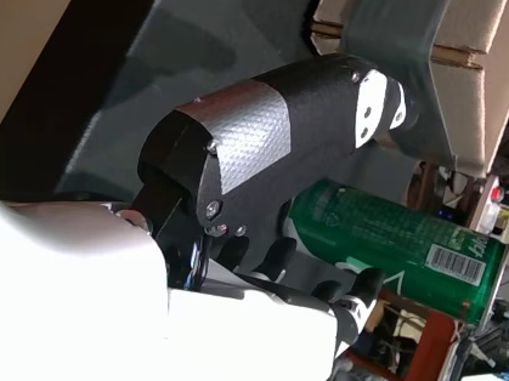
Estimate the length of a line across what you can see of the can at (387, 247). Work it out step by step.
Real span ~ 12.2 cm
Edge pixels: (289, 212), (496, 286)
Span in pixels = sqrt((496 - 289)**2 + (286 - 212)**2) = 220 px
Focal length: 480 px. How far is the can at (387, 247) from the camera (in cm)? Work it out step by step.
Distance from the camera = focal length * real span / span in pixels = 480 * 12.2 / 220 = 26.6 cm
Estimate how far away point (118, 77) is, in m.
0.160
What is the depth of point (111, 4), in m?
0.167
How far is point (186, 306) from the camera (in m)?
0.090
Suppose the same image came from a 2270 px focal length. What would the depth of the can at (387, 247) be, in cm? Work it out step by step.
Distance from the camera = focal length * real span / span in pixels = 2270 * 12.2 / 220 = 125.9 cm
